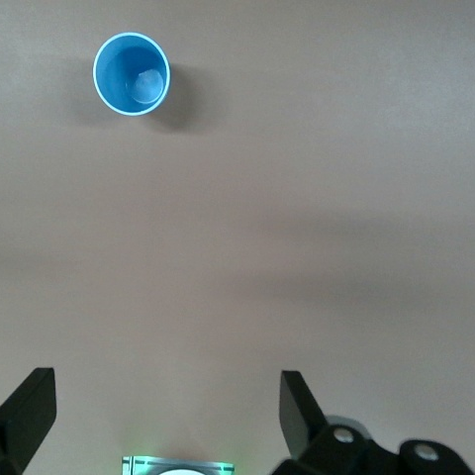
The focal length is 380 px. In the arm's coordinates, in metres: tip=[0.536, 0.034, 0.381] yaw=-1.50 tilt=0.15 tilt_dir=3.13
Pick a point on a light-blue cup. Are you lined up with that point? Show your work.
Light-blue cup: at (131, 68)
Going straight down, the gripper lands at: (189, 208)
Gap right in the picture ≈ -0.070 m
Gap up in the picture ≈ 0.181 m
Picture right, in the arm's axes = (cos(yaw), sin(yaw)) = (cos(-1.50), sin(-1.50)) = (0.071, -0.997)
Picture up, in the arm's axes = (-sin(yaw), cos(yaw)) = (0.997, 0.071)
Move = gap right × picture right + gap up × picture up = -0.070 × (0.071, -0.997) + 0.181 × (0.997, 0.071) = (0.175, 0.083) m
Goal = tip + move = (0.536, 0.034) + (0.175, 0.083) = (0.711, 0.117) m
Distance to move = √(0.175² + 0.083²) = 0.194 m
Lined up (within 0.02 m)? 0.194 ≥ 0.02, so no
